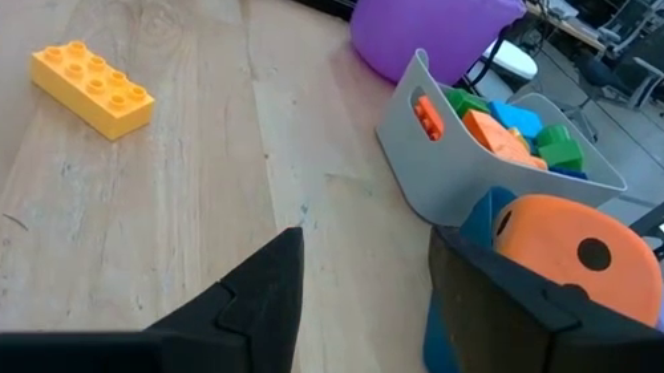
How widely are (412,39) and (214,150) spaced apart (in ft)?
0.86

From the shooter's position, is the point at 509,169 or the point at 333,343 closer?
the point at 333,343

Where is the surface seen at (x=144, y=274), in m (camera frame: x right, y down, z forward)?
(-0.090, 0.042, 0.206)

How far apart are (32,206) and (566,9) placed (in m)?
3.17

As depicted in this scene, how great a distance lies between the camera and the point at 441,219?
13.36 inches

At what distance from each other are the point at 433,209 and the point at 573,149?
14.1cm

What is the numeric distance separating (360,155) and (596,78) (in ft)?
12.01

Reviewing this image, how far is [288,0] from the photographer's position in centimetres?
52.5

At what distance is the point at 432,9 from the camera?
420mm

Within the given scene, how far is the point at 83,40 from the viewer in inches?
11.60

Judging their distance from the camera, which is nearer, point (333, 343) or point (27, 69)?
point (333, 343)

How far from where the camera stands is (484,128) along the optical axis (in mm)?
335

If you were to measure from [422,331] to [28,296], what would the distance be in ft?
0.68

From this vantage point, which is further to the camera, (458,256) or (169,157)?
(169,157)

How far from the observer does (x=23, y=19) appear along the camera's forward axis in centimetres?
28.1

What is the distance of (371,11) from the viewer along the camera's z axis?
46.3 centimetres

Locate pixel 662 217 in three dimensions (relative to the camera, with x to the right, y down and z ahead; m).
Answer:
(1.706, 0.156, 2.245)

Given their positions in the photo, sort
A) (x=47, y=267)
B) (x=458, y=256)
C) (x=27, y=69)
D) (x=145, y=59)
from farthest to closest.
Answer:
1. (x=145, y=59)
2. (x=27, y=69)
3. (x=47, y=267)
4. (x=458, y=256)

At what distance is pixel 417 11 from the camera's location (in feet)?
1.40

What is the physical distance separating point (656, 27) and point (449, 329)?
14.031 ft

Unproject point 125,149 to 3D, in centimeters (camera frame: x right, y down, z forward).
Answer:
(-12.2, -2.2, 25.0)

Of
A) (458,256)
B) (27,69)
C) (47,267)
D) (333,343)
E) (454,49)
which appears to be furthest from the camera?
(454,49)

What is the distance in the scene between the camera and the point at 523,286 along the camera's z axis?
0.07 meters
